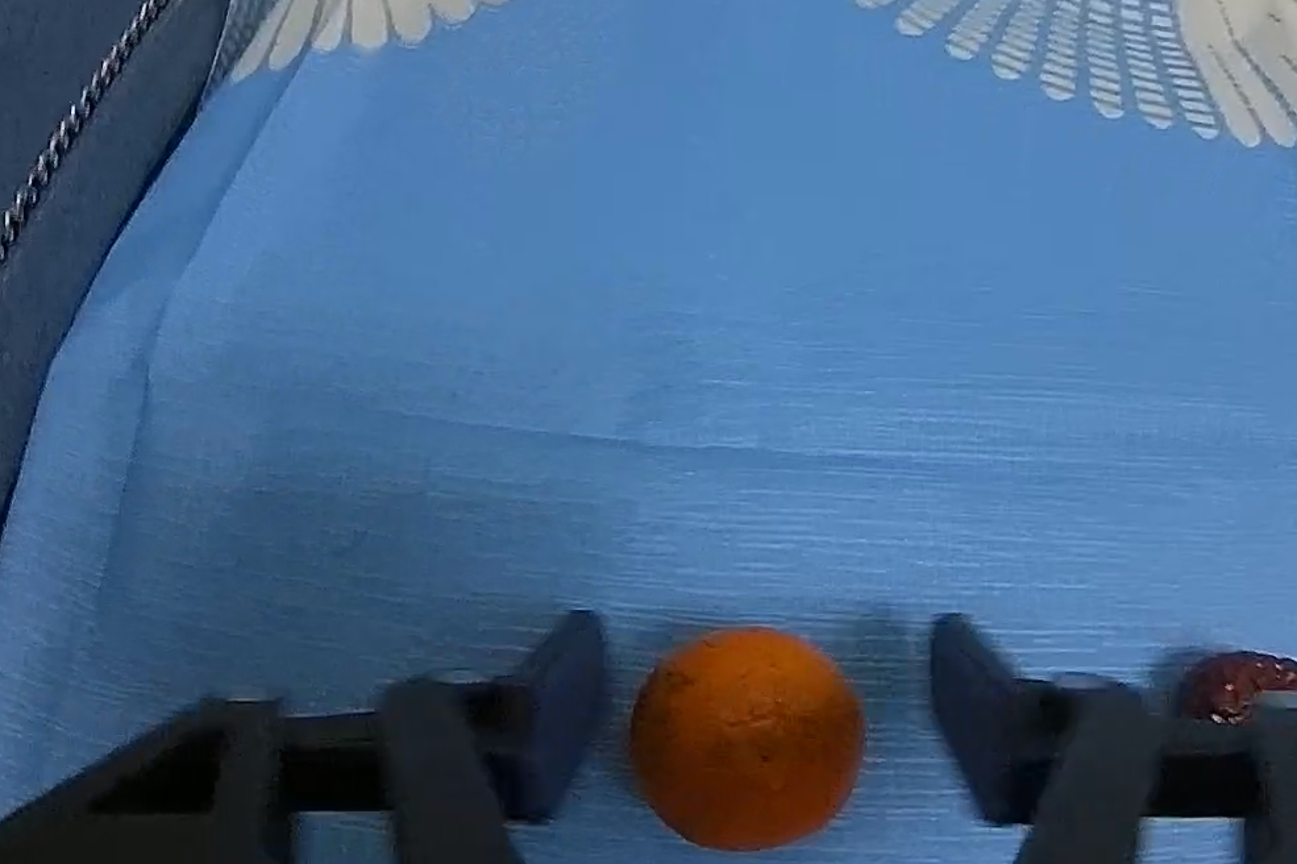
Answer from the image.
Query: To grasp the small orange mandarin located at x=747, y=738, what opening width is needed?
Result: 4cm.
